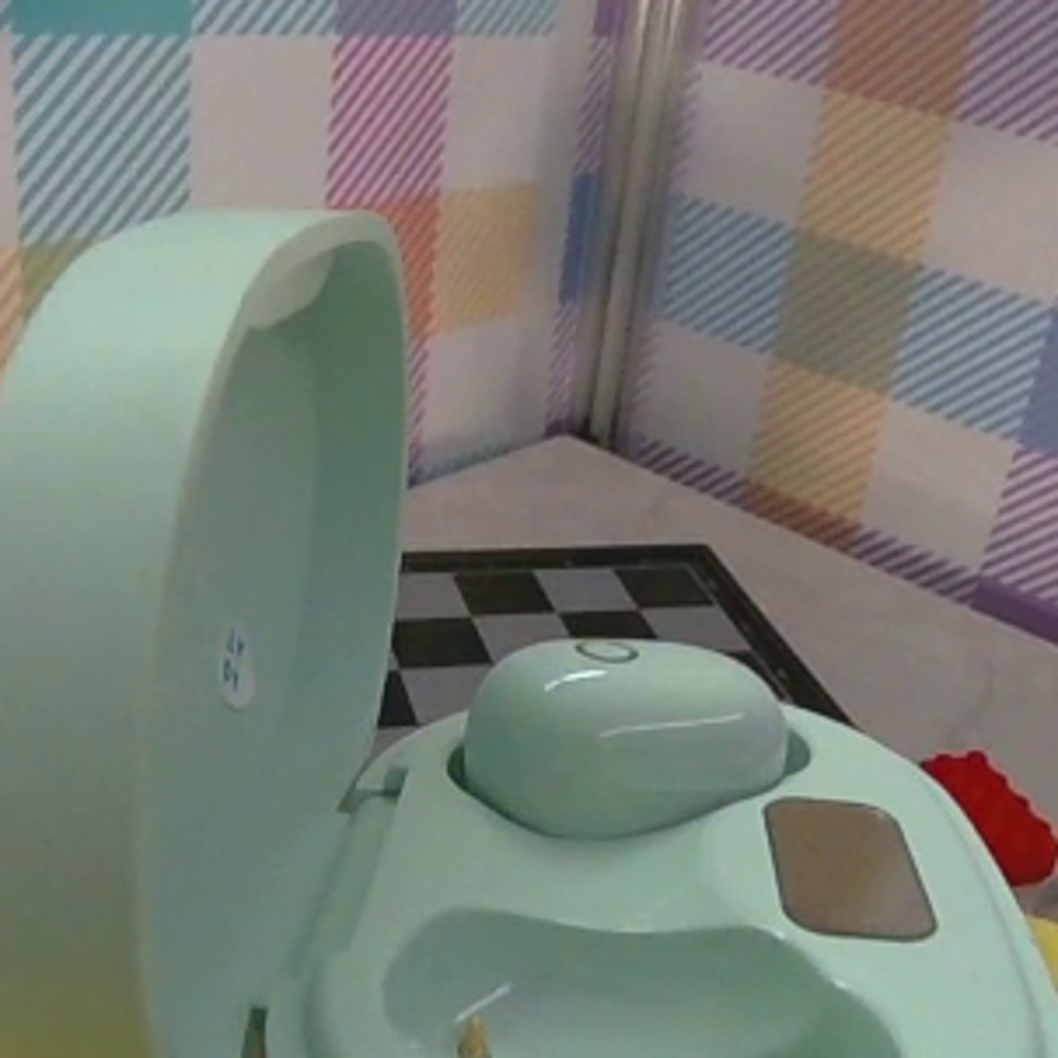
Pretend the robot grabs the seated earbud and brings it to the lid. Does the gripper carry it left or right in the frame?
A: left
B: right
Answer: A
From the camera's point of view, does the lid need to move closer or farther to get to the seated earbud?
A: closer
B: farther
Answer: B
